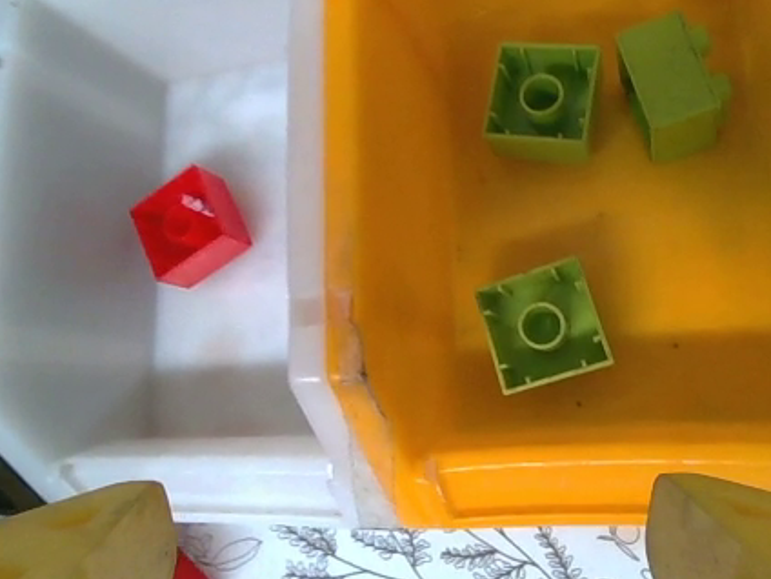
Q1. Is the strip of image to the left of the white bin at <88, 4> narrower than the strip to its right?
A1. yes

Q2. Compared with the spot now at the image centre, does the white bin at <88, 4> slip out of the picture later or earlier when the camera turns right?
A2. earlier

